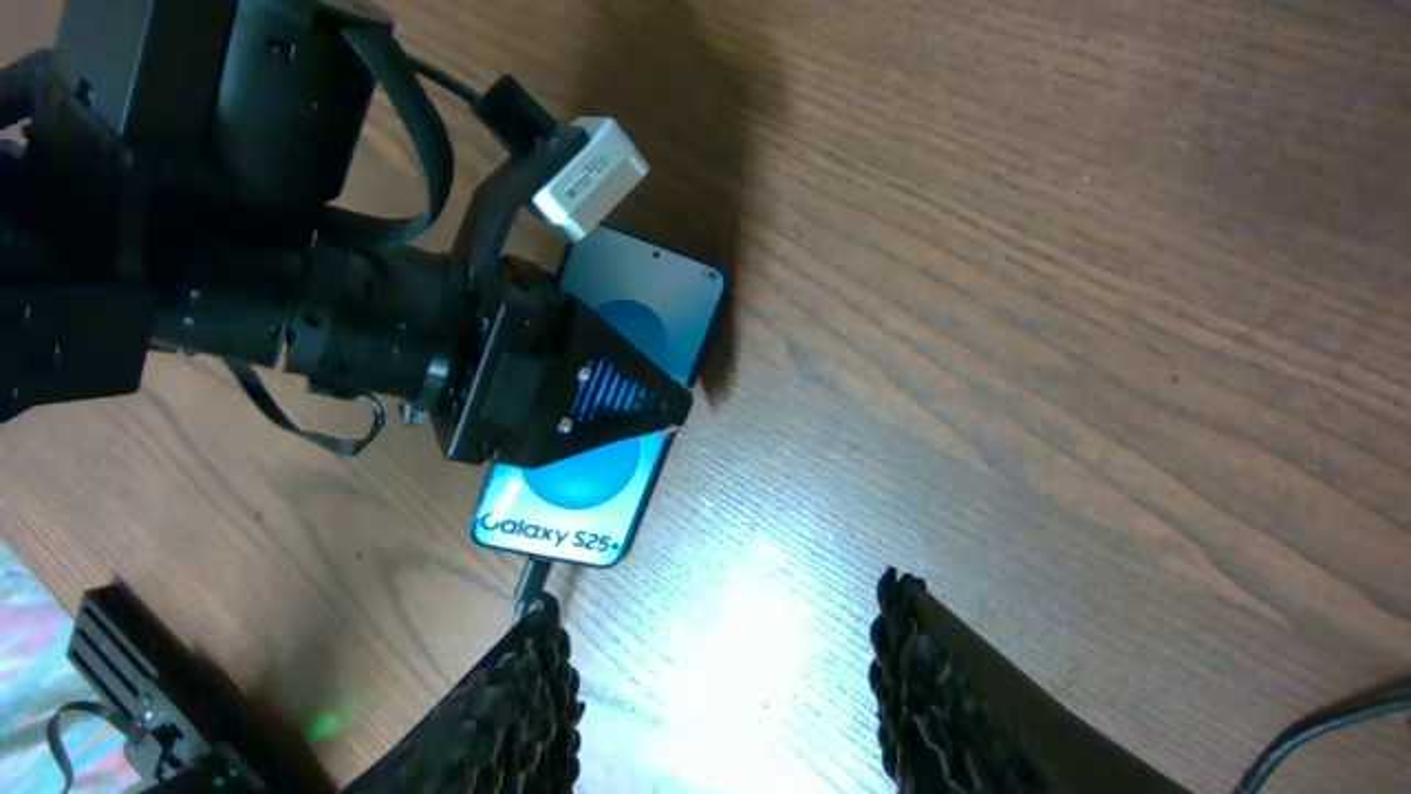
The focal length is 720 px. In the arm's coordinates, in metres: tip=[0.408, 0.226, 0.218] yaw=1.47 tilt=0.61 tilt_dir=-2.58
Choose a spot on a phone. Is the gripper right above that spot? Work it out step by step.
Phone: pixel (561, 510)
Where the gripper would land: (910, 496)
Gap right in the picture ≈ -0.146 m
Gap up in the picture ≈ -0.010 m
Picture right, in the arm's axes = (cos(yaw), sin(yaw)) = (cos(1.47), sin(1.47)) = (0.101, 0.995)
Picture up, in the arm's axes = (-sin(yaw), cos(yaw)) = (-0.995, 0.101)
Move = gap right × picture right + gap up × picture up = -0.146 × (0.101, 0.995) + (-0.010) × (-0.995, 0.101) = (-0.005, -0.146) m
New position = tip + move = (0.408, 0.226) + (-0.005, -0.146) = (0.403, 0.080) m
Distance to move = √((-0.005)² + (-0.146)²) = 0.146 m
Lined up (within 0.02 m)? 0.146 ≥ 0.02, so no
